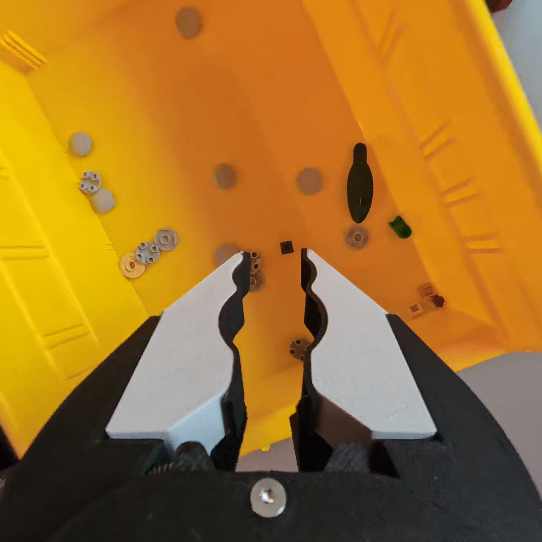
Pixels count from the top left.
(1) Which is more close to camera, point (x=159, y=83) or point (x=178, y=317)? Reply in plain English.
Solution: Between point (x=159, y=83) and point (x=178, y=317), the lens is nearest to point (x=178, y=317).
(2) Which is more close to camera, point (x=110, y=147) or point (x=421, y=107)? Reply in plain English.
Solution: Between point (x=110, y=147) and point (x=421, y=107), the lens is nearest to point (x=421, y=107).
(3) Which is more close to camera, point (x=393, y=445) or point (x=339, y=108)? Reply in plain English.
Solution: Between point (x=393, y=445) and point (x=339, y=108), the lens is nearest to point (x=393, y=445).
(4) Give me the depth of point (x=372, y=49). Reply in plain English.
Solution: The camera is separated from point (x=372, y=49) by 5.7 inches.
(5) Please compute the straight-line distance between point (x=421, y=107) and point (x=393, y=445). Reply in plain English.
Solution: The vector from point (x=421, y=107) to point (x=393, y=445) has a length of 5.1 inches.
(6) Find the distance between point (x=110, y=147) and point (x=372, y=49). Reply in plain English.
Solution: The vector from point (x=110, y=147) to point (x=372, y=49) has a length of 6.7 inches.
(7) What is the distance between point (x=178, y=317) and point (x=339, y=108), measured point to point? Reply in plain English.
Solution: The segment joining point (x=178, y=317) and point (x=339, y=108) has a length of 6.5 inches.
